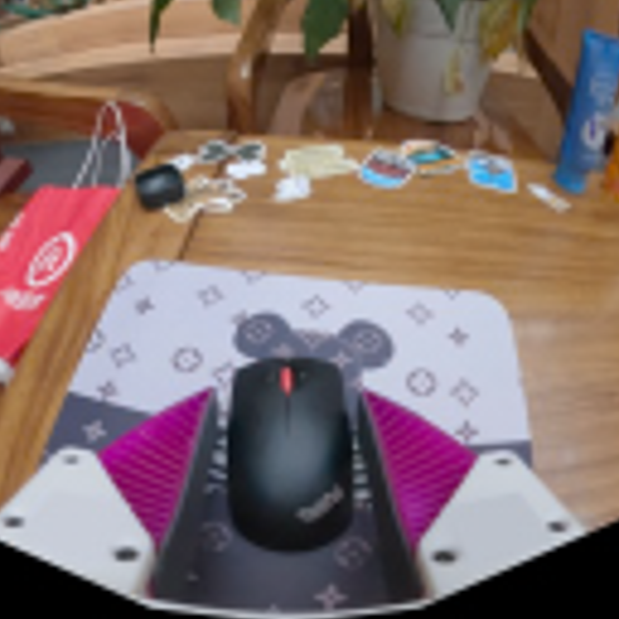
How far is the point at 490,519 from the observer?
8.1cm

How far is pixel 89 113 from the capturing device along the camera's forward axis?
0.504 m

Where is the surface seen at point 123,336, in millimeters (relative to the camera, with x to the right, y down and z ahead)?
(-112, 19, 241)

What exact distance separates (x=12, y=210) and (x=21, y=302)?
1.016 feet

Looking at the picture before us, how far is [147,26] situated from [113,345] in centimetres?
193.5

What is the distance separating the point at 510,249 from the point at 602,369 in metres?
0.121

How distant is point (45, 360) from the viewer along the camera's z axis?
0.226 metres

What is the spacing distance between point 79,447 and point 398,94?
79.1 centimetres

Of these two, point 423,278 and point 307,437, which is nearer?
point 307,437

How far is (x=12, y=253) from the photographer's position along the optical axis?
19.02 inches

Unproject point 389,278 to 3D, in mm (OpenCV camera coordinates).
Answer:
(53, -20, 280)

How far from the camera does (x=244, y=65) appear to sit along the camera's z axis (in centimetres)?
59.6

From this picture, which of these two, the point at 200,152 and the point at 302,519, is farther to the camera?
the point at 200,152

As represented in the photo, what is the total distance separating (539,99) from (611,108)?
109.0 centimetres

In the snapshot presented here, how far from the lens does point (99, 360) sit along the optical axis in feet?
0.749

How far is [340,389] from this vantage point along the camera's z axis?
0.205m

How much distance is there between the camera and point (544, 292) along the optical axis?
271 millimetres

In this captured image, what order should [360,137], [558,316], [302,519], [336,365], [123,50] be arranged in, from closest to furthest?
[302,519] < [336,365] < [558,316] < [360,137] < [123,50]

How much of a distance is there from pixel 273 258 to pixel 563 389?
0.211 metres

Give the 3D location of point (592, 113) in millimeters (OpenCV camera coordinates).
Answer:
(262, -162, 288)

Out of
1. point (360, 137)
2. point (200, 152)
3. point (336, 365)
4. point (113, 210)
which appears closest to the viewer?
point (336, 365)

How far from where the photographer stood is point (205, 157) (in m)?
0.371

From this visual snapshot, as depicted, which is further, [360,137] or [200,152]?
[360,137]
